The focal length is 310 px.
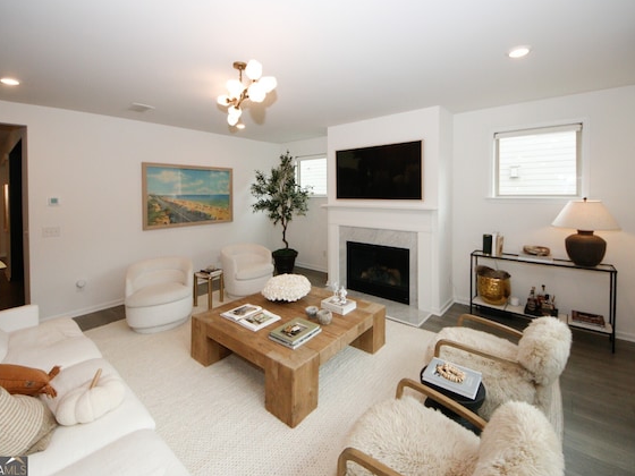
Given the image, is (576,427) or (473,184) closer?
(576,427)

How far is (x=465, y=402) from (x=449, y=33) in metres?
2.40

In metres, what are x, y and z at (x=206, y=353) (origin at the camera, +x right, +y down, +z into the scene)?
(-1.00, 1.05, 2.82)

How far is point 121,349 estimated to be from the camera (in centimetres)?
313

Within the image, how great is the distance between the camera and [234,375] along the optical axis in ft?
8.88

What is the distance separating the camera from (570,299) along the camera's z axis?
364cm

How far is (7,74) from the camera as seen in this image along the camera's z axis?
2810mm

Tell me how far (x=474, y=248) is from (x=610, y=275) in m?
1.40

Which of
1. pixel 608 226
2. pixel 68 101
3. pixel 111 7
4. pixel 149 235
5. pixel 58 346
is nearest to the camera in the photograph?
pixel 111 7

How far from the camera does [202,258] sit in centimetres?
556

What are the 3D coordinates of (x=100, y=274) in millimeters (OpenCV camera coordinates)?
(-3037, 516, 4347)

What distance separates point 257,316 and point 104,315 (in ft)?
8.60

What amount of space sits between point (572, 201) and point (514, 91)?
1.36 m

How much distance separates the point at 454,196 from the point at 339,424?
11.2 feet

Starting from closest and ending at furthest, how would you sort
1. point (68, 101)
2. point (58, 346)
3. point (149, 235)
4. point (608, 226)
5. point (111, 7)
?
point (111, 7) → point (58, 346) → point (608, 226) → point (68, 101) → point (149, 235)

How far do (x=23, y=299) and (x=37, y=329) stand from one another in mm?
2925

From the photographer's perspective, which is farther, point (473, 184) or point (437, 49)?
point (473, 184)

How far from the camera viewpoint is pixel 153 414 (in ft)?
7.35

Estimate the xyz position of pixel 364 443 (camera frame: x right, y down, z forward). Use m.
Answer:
(0.22, 0.94, 1.42)

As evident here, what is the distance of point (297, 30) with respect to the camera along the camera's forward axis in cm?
212

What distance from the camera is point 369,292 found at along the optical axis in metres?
4.83

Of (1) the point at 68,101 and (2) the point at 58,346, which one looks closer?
(2) the point at 58,346

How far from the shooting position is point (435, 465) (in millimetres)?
1323
